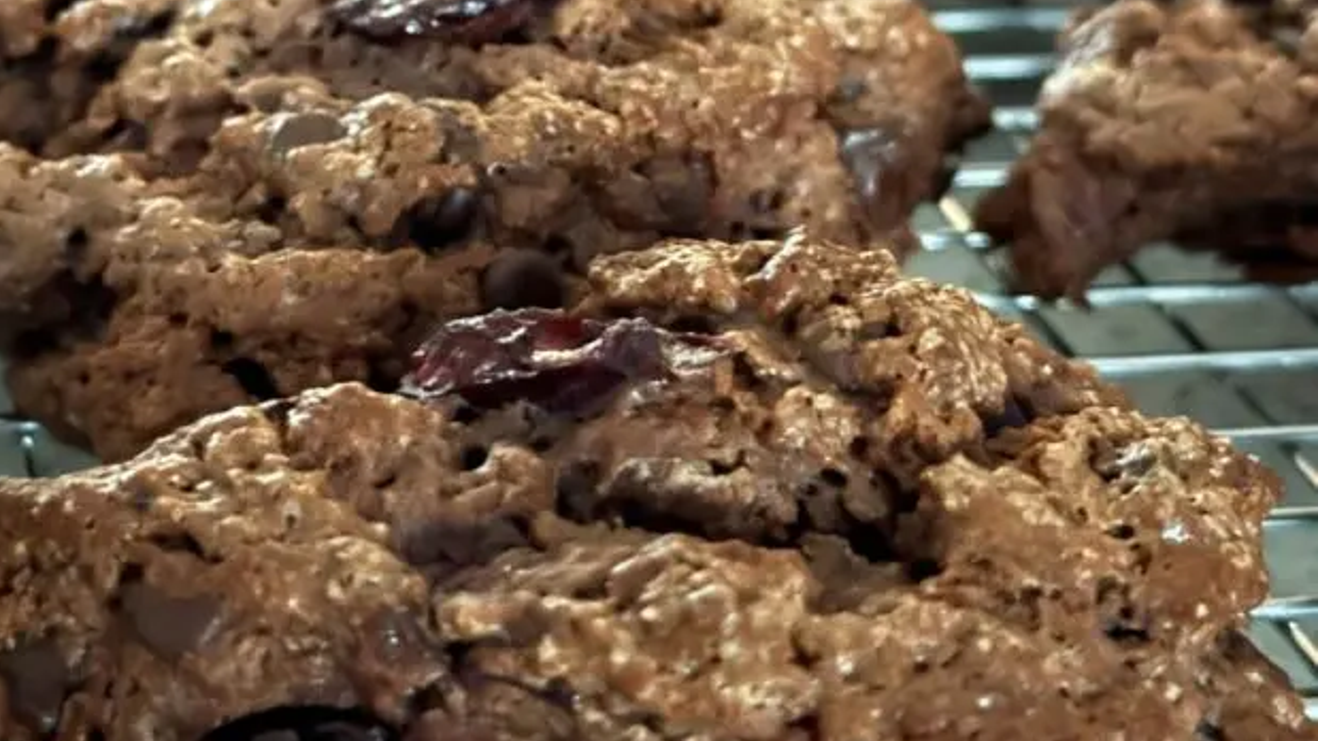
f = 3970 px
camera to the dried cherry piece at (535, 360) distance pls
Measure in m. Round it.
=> 0.27 metres.
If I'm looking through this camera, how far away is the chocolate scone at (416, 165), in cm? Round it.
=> 29 centimetres.
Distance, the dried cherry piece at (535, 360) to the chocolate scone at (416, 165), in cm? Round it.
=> 3 centimetres.
